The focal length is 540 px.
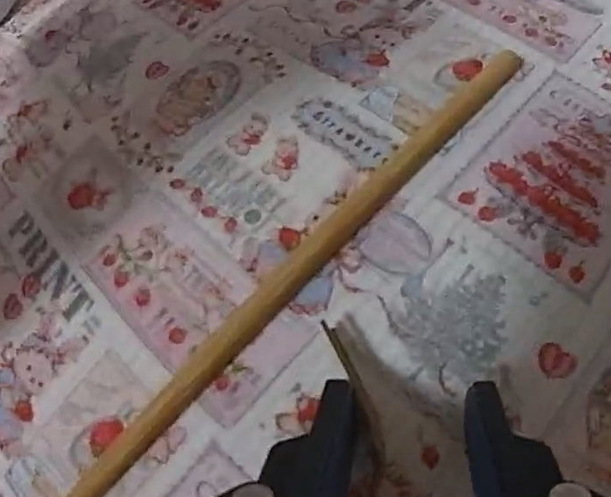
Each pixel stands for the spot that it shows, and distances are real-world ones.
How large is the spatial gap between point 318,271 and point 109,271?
67mm

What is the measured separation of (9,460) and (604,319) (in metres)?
0.18

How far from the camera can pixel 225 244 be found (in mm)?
158

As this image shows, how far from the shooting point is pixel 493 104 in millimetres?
167

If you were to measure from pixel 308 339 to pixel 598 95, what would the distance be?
5.15 inches

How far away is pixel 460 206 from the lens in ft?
0.49

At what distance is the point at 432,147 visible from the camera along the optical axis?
16.0cm

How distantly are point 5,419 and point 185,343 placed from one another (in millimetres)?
69

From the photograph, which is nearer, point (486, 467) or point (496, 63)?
point (486, 467)

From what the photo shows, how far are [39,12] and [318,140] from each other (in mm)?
204

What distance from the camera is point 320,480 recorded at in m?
0.09

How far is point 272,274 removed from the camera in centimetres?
14.7

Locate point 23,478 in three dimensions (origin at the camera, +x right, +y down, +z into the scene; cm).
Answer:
(-8.8, 6.7, 13.5)

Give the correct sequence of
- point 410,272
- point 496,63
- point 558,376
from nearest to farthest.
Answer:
point 558,376
point 410,272
point 496,63

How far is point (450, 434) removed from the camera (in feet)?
0.40

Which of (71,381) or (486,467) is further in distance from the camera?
(71,381)

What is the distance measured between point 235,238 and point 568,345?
3.91 inches

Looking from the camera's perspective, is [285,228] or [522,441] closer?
[522,441]

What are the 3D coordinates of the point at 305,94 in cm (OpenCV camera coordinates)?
(-0.1, -5.3, 18.0)

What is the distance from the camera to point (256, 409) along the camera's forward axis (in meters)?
0.13

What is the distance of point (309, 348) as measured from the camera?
0.14 meters

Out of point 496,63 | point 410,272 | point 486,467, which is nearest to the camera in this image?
point 486,467

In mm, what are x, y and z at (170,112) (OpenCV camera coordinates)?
(-51, -49, 187)
